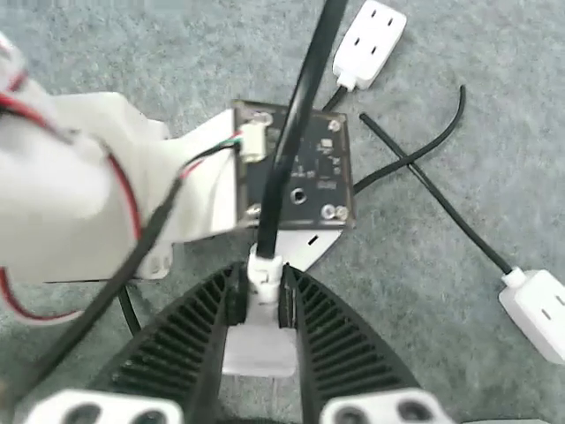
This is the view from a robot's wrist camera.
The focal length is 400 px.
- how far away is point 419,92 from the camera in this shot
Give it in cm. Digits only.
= 27
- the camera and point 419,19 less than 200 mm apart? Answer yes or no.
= no
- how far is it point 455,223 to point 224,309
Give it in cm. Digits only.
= 19
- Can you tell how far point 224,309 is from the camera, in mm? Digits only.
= 110
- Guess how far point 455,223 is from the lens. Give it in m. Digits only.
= 0.25
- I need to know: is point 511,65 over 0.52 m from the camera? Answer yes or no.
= no
